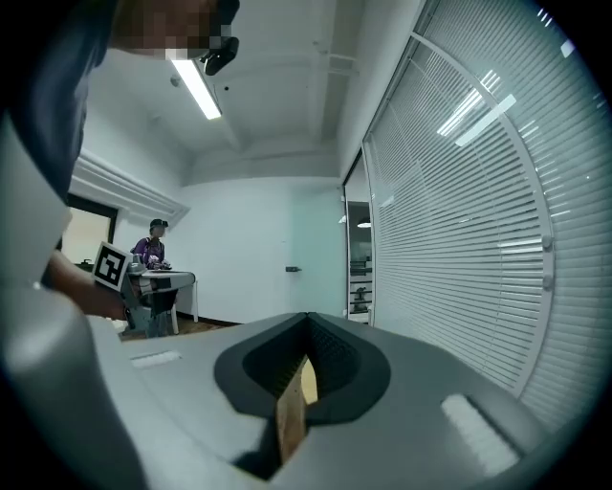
1. What's the straight distance from the surface at (295, 120) over to the surface at (295, 220)?
1.73 m.
2. For this image, is the surface at (295, 220) less than 5 m away from the camera?
Yes.
3. Depth reading at the surface at (249, 182)?
2.21 m.
4. Which is closer to the camera if you compare the surface at (415, 328) and the surface at (360, 205)?
The surface at (415, 328).
5. Give the depth of the surface at (245, 213) relative to the camera.
2.16 m.
